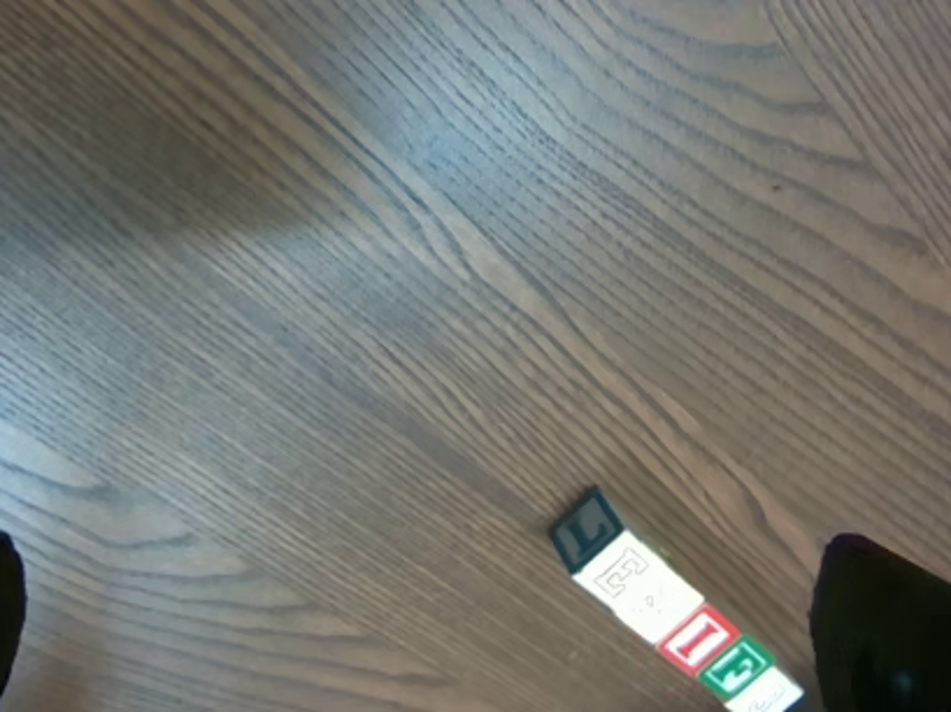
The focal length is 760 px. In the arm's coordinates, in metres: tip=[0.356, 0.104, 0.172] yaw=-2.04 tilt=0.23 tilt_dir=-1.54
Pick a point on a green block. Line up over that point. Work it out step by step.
Green block: at (733, 671)
Going straight down, the gripper lands at: (301, 232)
Error right in the image ≈ 0.184 m
Error up in the image ≈ -0.202 m
Image right, in the arm's axes = (cos(yaw), sin(yaw)) = (cos(-2.04), sin(-2.04)) = (-0.452, -0.892)
Image up, in the arm's axes = (-sin(yaw), cos(yaw)) = (0.892, -0.452)
Move = error right * image right + error up * image up = 0.184 * (-0.452, -0.892) + (-0.202) * (0.892, -0.452) = (-0.263, -0.073) m
New position = tip + move = (0.356, 0.104) + (-0.263, -0.073) = (0.093, 0.031) m
Length of the move = sqrt((-0.263)^2 + (-0.073)^2) = 0.273 m
Already lined up (within 0.02 m)? 0.273 >= 0.02, so no
